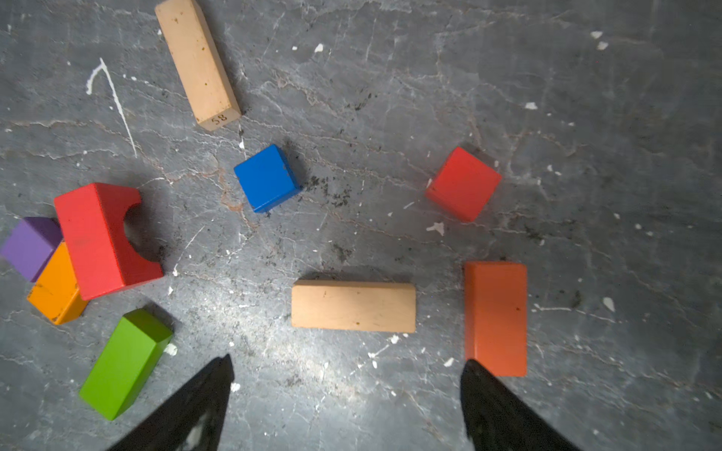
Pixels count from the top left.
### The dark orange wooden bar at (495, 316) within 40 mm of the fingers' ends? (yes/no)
no

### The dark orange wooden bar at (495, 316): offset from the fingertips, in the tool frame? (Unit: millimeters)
right 88, then down 22, then forward 45

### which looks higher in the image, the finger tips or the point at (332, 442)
the finger tips

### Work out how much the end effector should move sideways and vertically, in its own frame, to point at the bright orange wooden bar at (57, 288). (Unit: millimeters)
left 191, then down 23

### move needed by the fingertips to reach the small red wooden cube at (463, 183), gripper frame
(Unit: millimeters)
right 69, then up 43, then forward 77

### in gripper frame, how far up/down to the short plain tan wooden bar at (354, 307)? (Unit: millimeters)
down 21

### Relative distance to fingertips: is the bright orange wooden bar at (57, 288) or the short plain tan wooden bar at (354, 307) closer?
short plain tan wooden bar

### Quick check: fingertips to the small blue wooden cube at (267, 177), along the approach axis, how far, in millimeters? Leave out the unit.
89

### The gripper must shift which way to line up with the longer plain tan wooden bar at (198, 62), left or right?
left

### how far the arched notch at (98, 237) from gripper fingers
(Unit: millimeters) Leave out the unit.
160

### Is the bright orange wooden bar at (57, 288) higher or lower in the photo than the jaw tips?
higher

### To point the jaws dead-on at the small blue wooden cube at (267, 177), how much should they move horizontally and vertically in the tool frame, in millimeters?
left 45, then up 43

